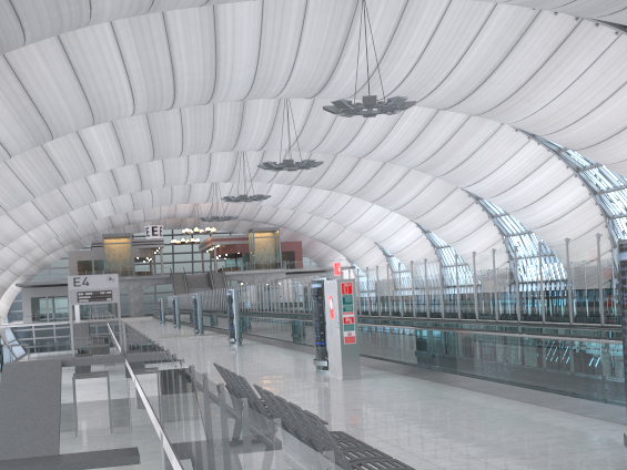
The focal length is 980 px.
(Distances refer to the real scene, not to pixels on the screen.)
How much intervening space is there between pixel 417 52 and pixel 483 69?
363 centimetres

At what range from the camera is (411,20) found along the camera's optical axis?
148 feet

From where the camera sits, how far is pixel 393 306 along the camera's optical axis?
23.9m

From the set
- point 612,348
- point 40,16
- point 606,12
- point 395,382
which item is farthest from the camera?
point 606,12

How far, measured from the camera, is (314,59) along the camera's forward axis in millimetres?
46877

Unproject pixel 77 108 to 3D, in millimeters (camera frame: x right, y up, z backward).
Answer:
(-10671, 5722, -45931)

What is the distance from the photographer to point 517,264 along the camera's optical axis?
54.5 feet

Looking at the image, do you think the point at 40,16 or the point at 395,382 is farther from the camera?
the point at 40,16

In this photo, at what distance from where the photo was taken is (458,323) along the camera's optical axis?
18717mm

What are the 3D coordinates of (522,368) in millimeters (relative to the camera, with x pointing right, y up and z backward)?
(2787, -1785, -12927)

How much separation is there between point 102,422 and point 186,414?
4928 cm

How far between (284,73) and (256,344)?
18714 mm

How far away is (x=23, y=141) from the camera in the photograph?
46800 mm

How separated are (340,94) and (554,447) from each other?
44.2 m

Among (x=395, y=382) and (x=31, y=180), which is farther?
(x=31, y=180)

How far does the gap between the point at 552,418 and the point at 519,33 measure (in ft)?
123

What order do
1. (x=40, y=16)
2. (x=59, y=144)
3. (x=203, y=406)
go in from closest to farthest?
1. (x=203, y=406)
2. (x=40, y=16)
3. (x=59, y=144)

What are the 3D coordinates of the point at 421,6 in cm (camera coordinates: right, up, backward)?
(482, 1018, -4425)

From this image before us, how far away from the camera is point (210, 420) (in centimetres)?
658

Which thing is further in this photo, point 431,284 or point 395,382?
point 431,284

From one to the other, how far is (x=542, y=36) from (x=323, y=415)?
122 feet

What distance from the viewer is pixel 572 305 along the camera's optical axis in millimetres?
14697

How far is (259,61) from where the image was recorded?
46.3m
